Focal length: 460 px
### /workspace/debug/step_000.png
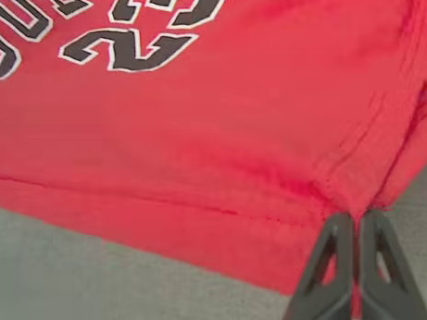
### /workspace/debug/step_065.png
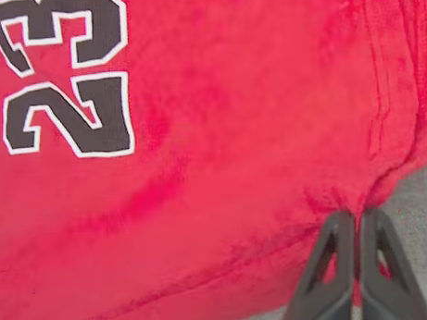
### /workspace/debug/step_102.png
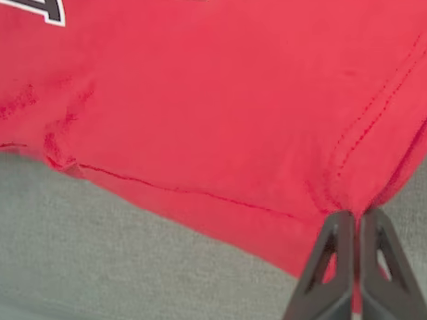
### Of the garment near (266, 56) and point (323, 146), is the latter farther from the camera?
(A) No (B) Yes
(A) No

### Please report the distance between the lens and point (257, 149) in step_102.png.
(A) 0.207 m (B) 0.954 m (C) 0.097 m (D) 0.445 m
(A) 0.207 m

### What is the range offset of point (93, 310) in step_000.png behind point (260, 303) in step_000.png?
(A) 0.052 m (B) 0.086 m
(B) 0.086 m

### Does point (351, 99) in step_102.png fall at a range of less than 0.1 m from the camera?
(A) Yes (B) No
(B) No

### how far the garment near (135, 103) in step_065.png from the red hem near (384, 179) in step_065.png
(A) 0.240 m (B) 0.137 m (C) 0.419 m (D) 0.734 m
(B) 0.137 m

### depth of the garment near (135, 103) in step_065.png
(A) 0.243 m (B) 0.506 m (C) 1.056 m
(A) 0.243 m

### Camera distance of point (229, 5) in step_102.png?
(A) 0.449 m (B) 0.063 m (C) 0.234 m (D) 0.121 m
(C) 0.234 m

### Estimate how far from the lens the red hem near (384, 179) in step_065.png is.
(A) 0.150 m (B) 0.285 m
(A) 0.150 m

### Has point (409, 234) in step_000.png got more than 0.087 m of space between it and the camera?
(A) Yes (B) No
(A) Yes

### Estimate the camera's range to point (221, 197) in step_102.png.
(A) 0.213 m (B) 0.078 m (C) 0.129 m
(A) 0.213 m

